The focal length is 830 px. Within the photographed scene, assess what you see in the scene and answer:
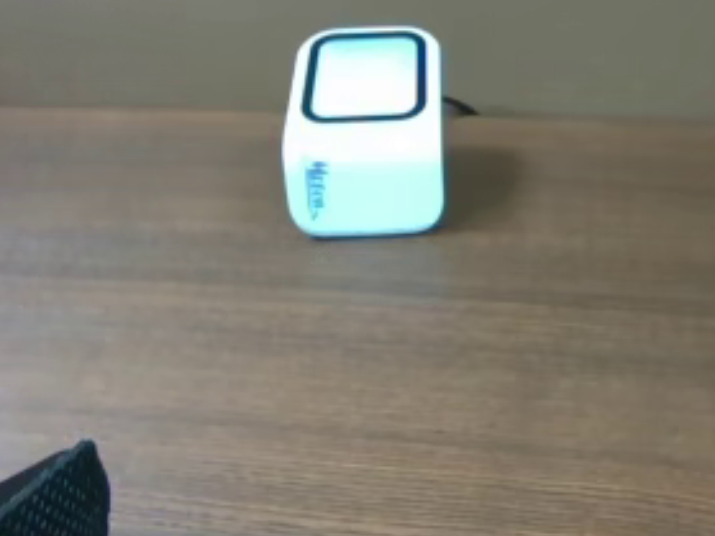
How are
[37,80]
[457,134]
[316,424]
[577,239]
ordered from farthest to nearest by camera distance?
[37,80]
[457,134]
[577,239]
[316,424]

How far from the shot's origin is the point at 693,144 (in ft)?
1.789

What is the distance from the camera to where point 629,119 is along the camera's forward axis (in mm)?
588

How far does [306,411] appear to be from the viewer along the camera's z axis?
37.4 centimetres

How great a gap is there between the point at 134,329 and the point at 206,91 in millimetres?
292

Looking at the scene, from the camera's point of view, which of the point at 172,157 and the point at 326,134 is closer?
the point at 326,134

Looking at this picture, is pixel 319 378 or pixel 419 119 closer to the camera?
pixel 319 378

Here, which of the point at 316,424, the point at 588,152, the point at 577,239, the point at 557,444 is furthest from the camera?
the point at 588,152

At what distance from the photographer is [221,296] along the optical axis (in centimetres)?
45.8

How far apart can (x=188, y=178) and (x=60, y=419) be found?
230 millimetres

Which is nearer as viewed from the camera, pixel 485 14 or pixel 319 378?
pixel 319 378

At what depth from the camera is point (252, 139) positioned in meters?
0.630

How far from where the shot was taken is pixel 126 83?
27.38 inches

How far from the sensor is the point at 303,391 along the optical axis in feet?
1.266

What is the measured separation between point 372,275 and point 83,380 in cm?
14.7

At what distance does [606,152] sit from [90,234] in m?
0.331

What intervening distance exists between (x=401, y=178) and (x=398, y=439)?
16.9 cm

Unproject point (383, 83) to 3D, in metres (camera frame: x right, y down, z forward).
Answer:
(0.016, -0.112, 0.501)

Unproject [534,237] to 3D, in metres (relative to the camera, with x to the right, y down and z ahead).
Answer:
(0.102, -0.017, 0.470)

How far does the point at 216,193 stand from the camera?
55.8cm

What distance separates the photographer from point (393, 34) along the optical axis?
1.732ft

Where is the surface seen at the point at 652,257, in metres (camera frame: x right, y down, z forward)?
(0.161, -0.005, 0.437)

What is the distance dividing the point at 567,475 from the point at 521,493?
0.78 inches
